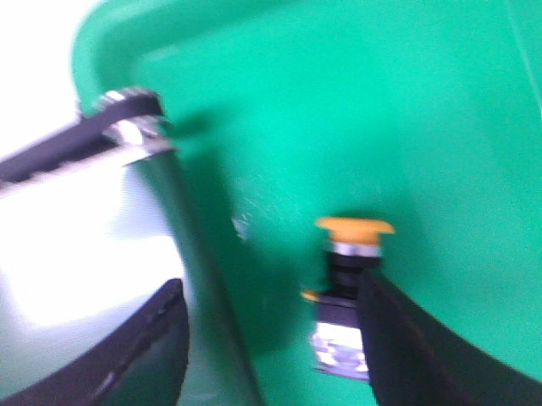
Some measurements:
Say the depth of the green bin at x=339, y=101.
I'd estimate 23.9 cm.
Distance of the green bin at x=339, y=101 relative to the button at x=349, y=288?
Close to 10.5 cm.
Estimate the extra distance from the camera to the spot at x=277, y=60 compared with the spot at x=152, y=389.
Close to 15.6 cm.
